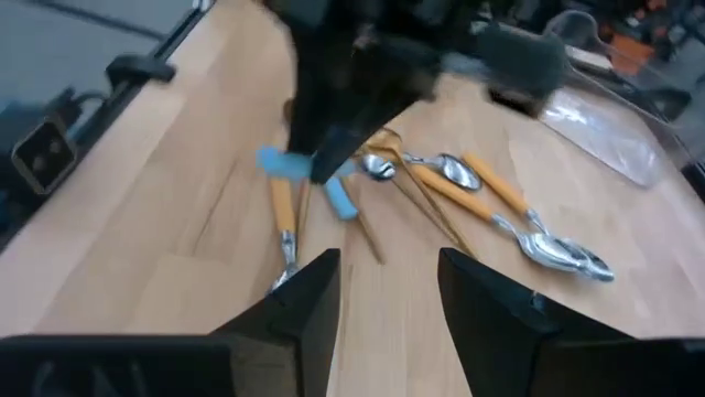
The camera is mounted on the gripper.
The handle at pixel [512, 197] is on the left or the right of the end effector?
right

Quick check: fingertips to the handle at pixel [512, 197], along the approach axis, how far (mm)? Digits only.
261

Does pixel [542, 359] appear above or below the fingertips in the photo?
below

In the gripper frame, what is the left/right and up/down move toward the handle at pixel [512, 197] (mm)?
right: 157; down: 76

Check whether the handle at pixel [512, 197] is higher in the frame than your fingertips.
yes

